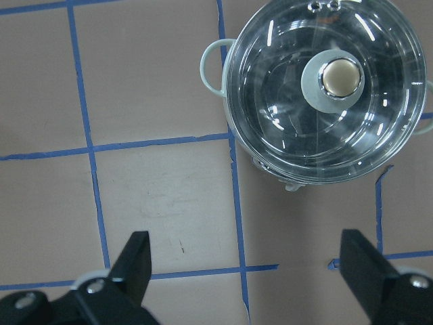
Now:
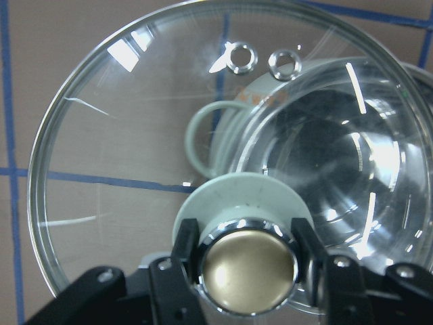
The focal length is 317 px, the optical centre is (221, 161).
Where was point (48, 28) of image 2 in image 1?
[100, 42]
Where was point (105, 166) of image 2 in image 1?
[152, 132]
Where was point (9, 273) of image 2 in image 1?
[97, 230]
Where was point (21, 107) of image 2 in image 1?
[90, 101]
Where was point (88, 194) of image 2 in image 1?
[144, 156]
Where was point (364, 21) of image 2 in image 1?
out of view
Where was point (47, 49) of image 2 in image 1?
[101, 57]
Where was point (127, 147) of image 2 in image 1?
[166, 114]
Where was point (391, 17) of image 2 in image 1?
out of view
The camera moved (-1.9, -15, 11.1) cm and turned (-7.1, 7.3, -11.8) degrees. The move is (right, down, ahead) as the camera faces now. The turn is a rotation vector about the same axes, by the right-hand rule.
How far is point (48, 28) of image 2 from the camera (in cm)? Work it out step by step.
Match in image 1: (100, 42)
Lens distortion: small
Without the rotation = (100, 42) rotated by (7.1, -7.3, 11.8) degrees = (77, -44)
Parallax in y = -44 - 28 = -72 px
Pixels from centre = -44 - 161 = -205 px
Depth = (focal length × move down - pixels from centre × move ahead) / parallax = (317 × (-15) - (-205) × 11.1) / (-72) = (-4755 - (-2275.5)) / (-72) = -2479.5 / (-72) = 34.4 cm
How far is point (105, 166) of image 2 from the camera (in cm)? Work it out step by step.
Match in image 1: (152, 132)
Lens distortion: small
Without the rotation = (152, 132) rotated by (7.1, -7.3, 11.8) degrees = (119, 71)
Parallax in y = 71 - 166 = -95 px
Pixels from centre = 71 - 161 = -90 px
Depth = (focal length × move down - pixels from centre × move ahead) / parallax = (317 × (-15) - (-90) × 11.1) / (-95) = (-4755 - (-999)) / (-95) = -3756 / (-95) = 39.5 cm
